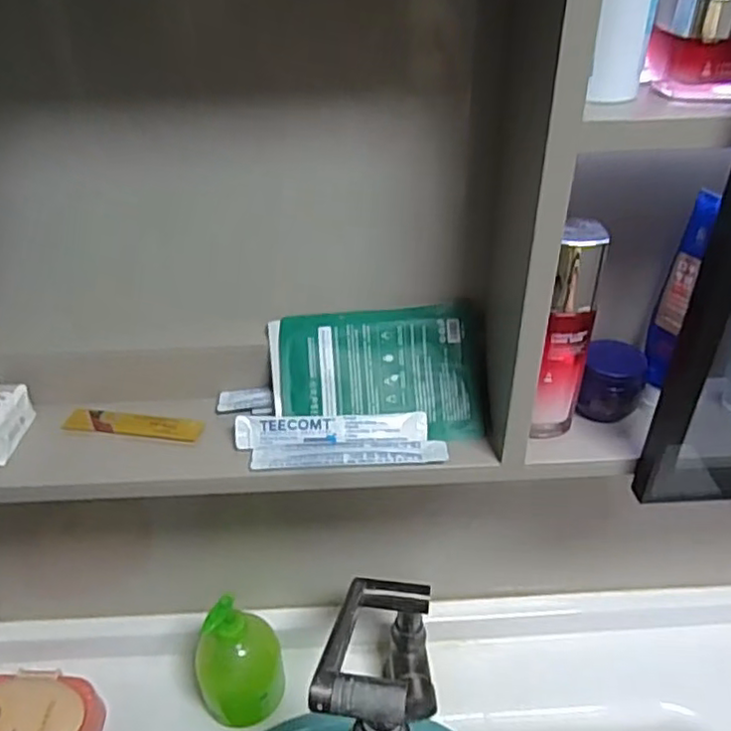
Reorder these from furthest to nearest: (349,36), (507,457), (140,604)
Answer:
(349,36), (140,604), (507,457)

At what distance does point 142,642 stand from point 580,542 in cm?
65.5

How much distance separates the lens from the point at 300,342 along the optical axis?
50.2 centimetres

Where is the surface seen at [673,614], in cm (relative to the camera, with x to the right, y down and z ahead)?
(37.6, 30.3, 79.6)

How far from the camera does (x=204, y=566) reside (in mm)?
889

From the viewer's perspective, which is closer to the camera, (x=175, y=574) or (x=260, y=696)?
(x=260, y=696)

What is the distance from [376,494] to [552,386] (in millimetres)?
593

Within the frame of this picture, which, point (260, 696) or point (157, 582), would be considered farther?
point (157, 582)

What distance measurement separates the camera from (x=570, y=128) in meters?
0.34

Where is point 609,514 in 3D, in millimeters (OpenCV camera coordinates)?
(374, 229, 1003)

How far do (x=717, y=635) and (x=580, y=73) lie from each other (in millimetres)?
707

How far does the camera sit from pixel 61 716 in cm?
63.5

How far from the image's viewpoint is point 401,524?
1021 millimetres

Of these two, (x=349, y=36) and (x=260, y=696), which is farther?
(x=349, y=36)

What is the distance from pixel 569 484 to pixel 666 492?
0.57 metres

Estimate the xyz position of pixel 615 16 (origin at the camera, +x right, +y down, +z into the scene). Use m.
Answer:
(0.128, -0.179, 0.334)

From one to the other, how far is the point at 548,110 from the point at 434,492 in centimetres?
76.4

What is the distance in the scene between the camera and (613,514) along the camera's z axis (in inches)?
39.40

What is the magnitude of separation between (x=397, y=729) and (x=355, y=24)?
867 millimetres

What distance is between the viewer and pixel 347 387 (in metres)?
0.50

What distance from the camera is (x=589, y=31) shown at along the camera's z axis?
31.0 cm

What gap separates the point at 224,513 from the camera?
35.56 inches

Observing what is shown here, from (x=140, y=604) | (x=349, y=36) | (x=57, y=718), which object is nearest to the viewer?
(x=57, y=718)
